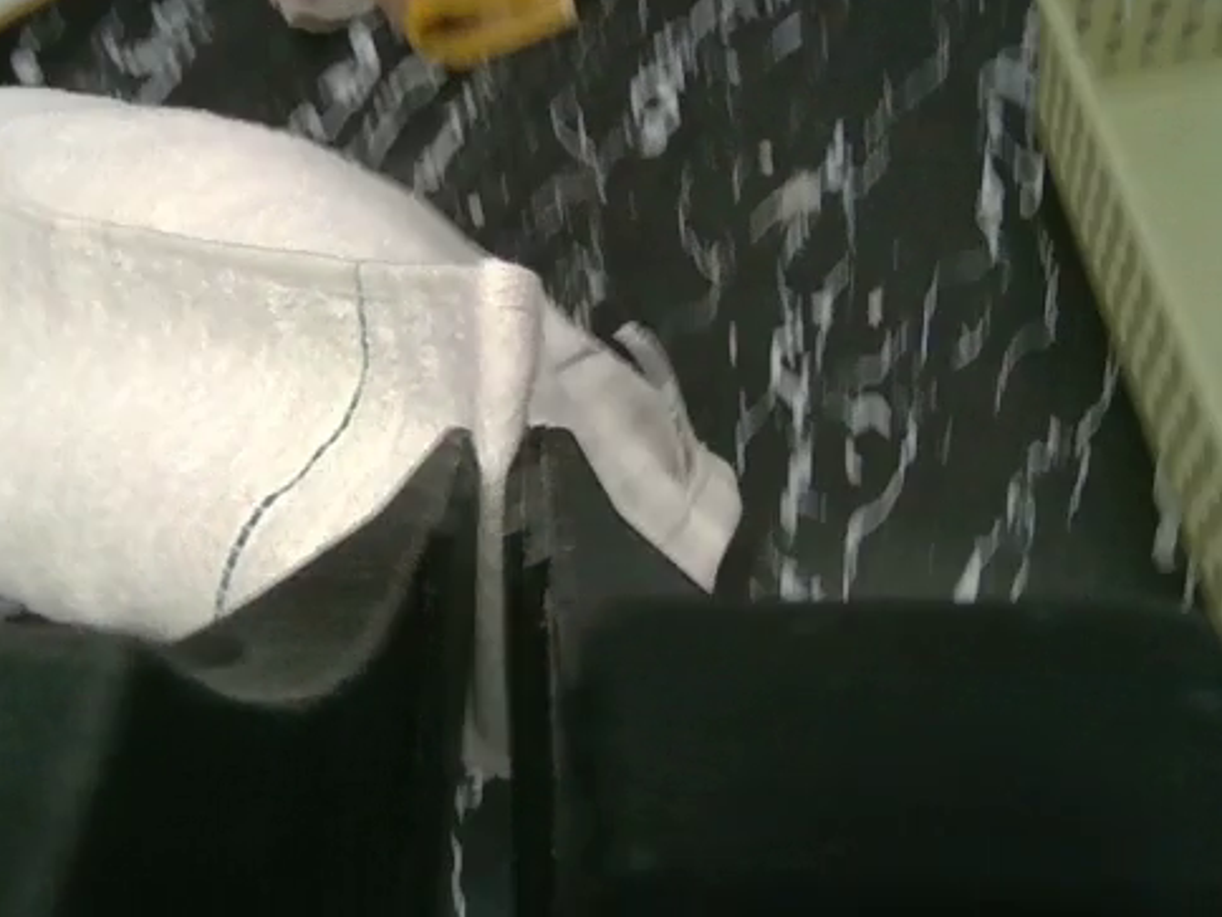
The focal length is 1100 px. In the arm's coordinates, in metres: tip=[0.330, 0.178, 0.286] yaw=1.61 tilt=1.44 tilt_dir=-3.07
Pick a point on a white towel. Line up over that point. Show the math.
White towel: pixel (119, 334)
Where the gripper would land: (727, 781)
Gap right in the picture: about -0.077 m
Gap up in the picture: about 0.039 m
Picture right, in the arm's axes = (cos(yaw), sin(yaw)) = (cos(1.61), sin(1.61)) = (-0.039, 0.999)
Picture up, in the arm's axes = (-sin(yaw), cos(yaw)) = (-0.999, -0.039)
Move = gap right * picture right + gap up * picture up = -0.077 * (-0.039, 0.999) + 0.039 * (-0.999, -0.039) = (-0.036, -0.078) m
Target = tip + move = (0.330, 0.178) + (-0.036, -0.078) = (0.294, 0.100) m
Length of the move = sqrt((-0.036)^2 + (-0.078)^2) = 0.086 m
Lined up before the move (within 0.02 m)? 0.086 >= 0.02, so no
